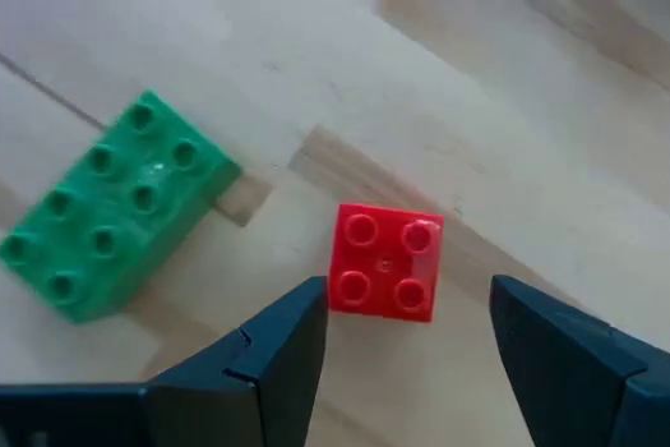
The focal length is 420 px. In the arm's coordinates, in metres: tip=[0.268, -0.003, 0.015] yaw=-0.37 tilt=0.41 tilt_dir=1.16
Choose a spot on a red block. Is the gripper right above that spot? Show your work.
Red block: at (387, 238)
Spot straight below the gripper: (418, 294)
Gap right in the picture: about -0.008 m
Gap up in the picture: about 0.016 m
Picture right, in the arm's axes = (cos(yaw), sin(yaw)) = (cos(-0.37), sin(-0.37)) = (0.932, -0.362)
Picture up, in the arm's axes = (-sin(yaw), cos(yaw)) = (0.362, 0.932)
Move = gap right * picture right + gap up * picture up = -0.008 * (0.932, -0.362) + 0.016 * (0.362, 0.932) = (-0.002, 0.018) m
Goal = tip + move = (0.268, -0.003) + (-0.002, 0.018) = (0.266, 0.015) m
Length of the move = sqrt((-0.002)^2 + 0.018^2) = 0.018 m
Lined up (within 0.02 m)? 0.018 < 0.02, so yes
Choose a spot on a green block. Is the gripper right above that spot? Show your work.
Green block: at (97, 235)
Spot straight below the gripper: (418, 294)
Gap right in the picture: about -0.088 m
Gap up in the picture: about 0.017 m
Picture right, in the arm's axes = (cos(yaw), sin(yaw)) = (cos(-0.37), sin(-0.37)) = (0.932, -0.362)
Picture up, in the arm's axes = (-sin(yaw), cos(yaw)) = (0.362, 0.932)
Move = gap right * picture right + gap up * picture up = -0.088 * (0.932, -0.362) + 0.017 * (0.362, 0.932) = (-0.076, 0.048) m
Goal = tip + move = (0.268, -0.003) + (-0.076, 0.048) = (0.192, 0.045) m
Length of the move = sqrt((-0.076)^2 + 0.048^2) = 0.090 m
Lined up (within 0.02 m)? 0.090 >= 0.02, so no
